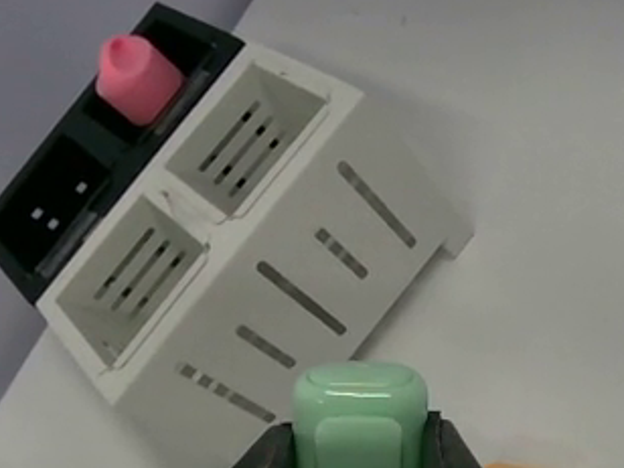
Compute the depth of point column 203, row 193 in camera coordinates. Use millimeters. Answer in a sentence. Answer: Its depth is about 460 mm.
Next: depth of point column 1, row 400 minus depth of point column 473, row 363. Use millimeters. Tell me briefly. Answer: Approximately 251 mm.
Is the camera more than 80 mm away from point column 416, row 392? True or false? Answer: true
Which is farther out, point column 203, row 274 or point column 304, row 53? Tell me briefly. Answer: Point column 304, row 53, by depth.
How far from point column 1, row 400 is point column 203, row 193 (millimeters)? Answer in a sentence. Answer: The distance is about 333 mm.
